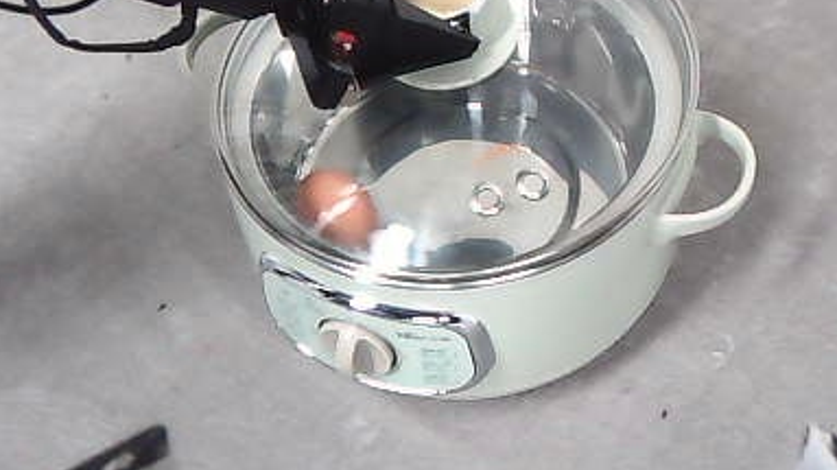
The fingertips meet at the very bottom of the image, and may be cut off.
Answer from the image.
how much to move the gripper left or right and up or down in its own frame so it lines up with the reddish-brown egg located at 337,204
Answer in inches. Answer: The gripper should go 3 inches left and 4 inches down.
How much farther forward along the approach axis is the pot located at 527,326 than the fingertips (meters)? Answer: That'd be 0.31 meters.
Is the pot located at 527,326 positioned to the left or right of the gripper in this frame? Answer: Right, judging by the image.
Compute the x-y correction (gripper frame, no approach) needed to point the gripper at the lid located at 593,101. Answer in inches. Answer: In the gripper frame, pointing the fingers straight at the lid located at 593,101 calls for a shift of 2 inches right and 2 inches down.
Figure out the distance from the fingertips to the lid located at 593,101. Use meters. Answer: 0.44 meters, roughly.
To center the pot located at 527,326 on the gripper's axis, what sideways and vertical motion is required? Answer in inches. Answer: To line the gripper up with the pot located at 527,326 in its own frame, it should move 1 inch right and 5 inches down.
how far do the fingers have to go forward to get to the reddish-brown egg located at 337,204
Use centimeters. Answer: 41 centimeters forward.
